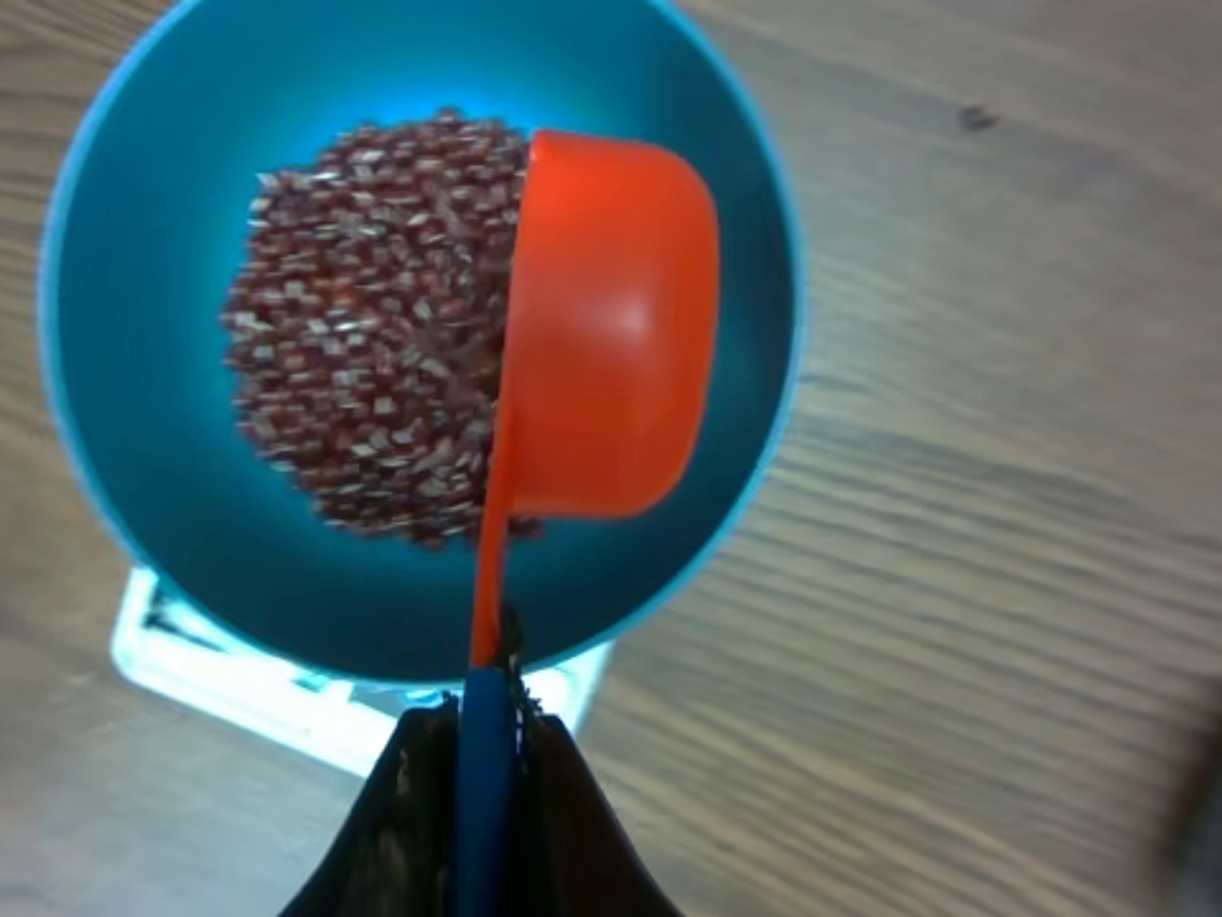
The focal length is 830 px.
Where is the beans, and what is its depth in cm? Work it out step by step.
Location: (375, 319)
Edges: (338, 527), (387, 125)
Apparent size = √((387 − 338)² + (527 − 125)²) = 405 px
Real size ≈ 11.4 cm
Depth = focal length × real size / apparent size = 830 × 11.4 / 405 = 23.4 cm
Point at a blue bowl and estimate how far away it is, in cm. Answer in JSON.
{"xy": [108, 383], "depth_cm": 19.8}
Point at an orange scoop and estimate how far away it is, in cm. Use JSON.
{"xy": [604, 319], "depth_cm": 11.8}
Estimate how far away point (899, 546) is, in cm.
27.2
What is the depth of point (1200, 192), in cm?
26.1
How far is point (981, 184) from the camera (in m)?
0.27
